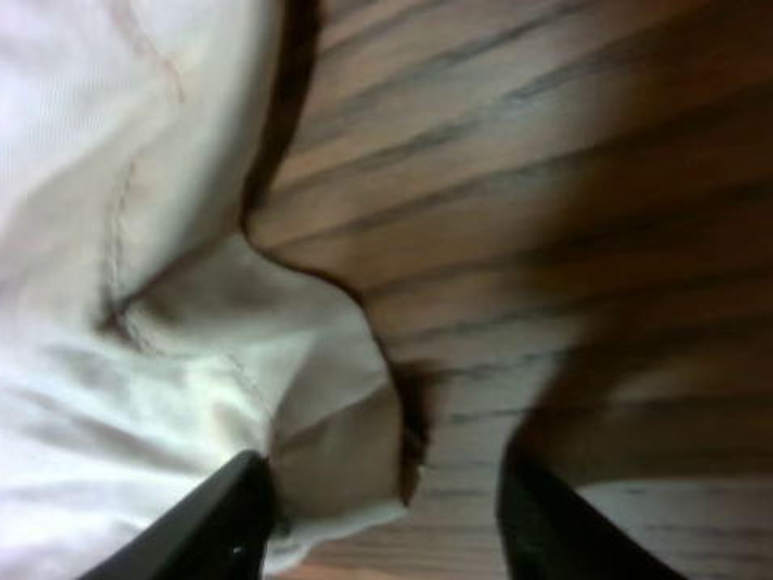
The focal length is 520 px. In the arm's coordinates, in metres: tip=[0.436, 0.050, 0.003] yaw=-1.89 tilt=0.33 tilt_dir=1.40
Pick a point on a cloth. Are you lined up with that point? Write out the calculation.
Cloth: pixel (103, 352)
Where the gripper would land: (394, 453)
Gap right in the image ≈ -0.064 m
Gap up in the image ≈ 0.010 m
Image right, in the arm's axes = (cos(yaw), sin(yaw)) = (cos(-1.89), sin(-1.89)) = (-0.314, -0.949)
Image up, in the arm's axes = (-sin(yaw), cos(yaw)) = (0.949, -0.314)
Move = gap right × image right + gap up × image up = -0.064 × (-0.314, -0.949) + 0.010 × (0.949, -0.314) = (0.030, 0.058) m
Target = tip + move = (0.436, 0.050) + (0.030, 0.058) = (0.466, 0.108) m
Length of the move = √(0.030² + 0.058²) = 0.065 m
Lined up (within 0.02 m)? 0.065 ≥ 0.02, so no
